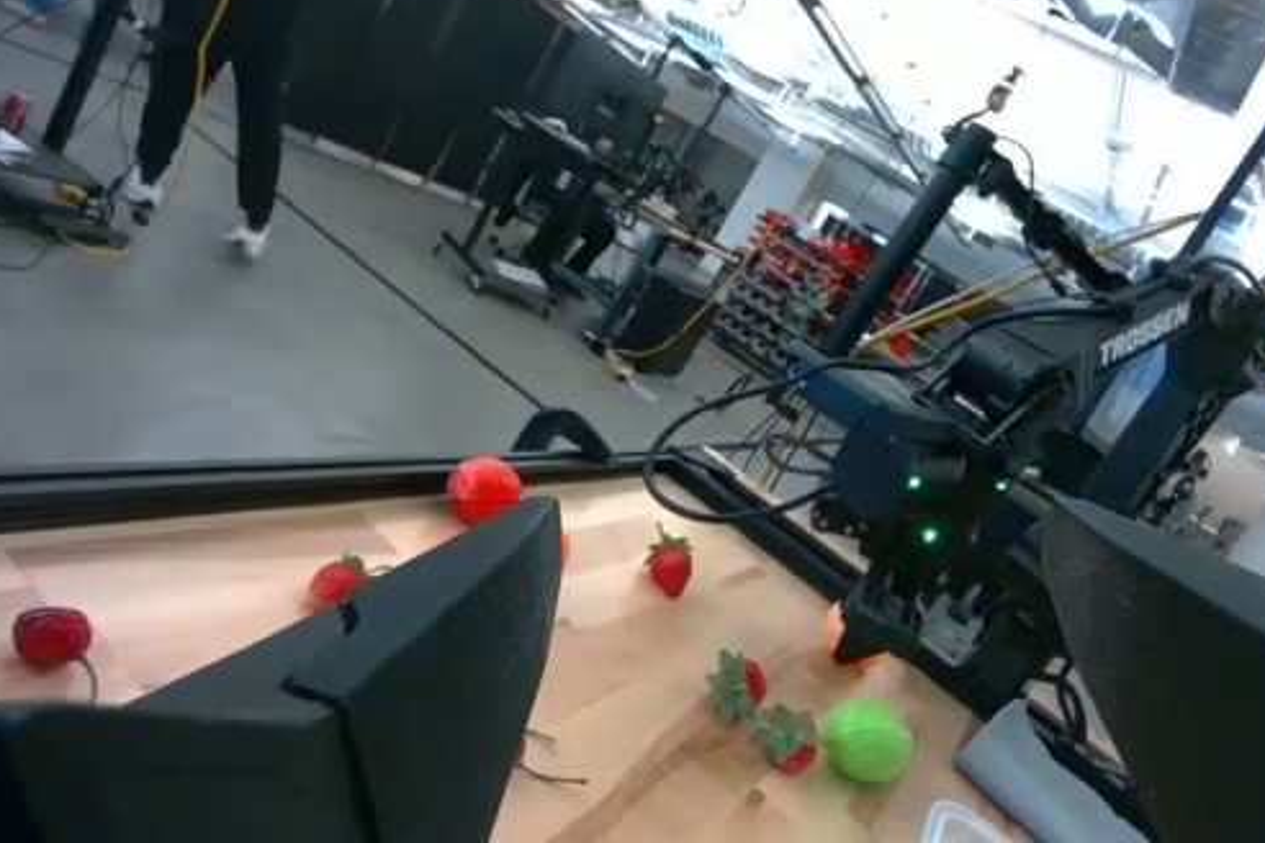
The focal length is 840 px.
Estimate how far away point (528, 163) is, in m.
4.485
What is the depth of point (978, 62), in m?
4.444
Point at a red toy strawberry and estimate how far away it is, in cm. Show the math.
Location: (785, 736)
Edges: (786, 708), (786, 772)
Size in pixels = 772 - 708 = 64 px
Physical size ≈ 3.5 cm
Distance from the camera = focal length · physical size / size in pixels = 840 · 3.5 / 64 = 45.9 cm
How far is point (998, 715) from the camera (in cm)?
67.8
